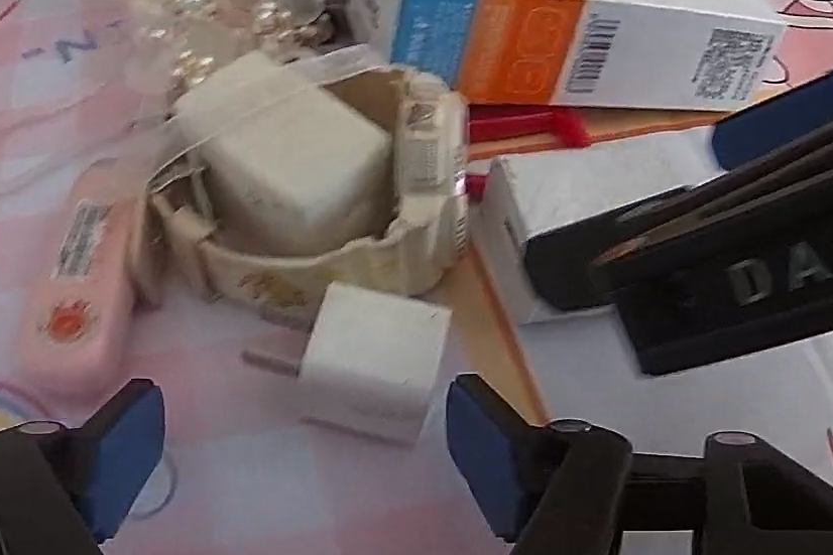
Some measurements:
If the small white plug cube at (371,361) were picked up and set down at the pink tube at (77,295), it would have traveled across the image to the left.
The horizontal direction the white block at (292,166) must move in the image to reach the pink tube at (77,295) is left.
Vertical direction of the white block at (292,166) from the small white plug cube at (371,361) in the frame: up
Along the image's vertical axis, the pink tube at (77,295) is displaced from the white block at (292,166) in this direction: down.
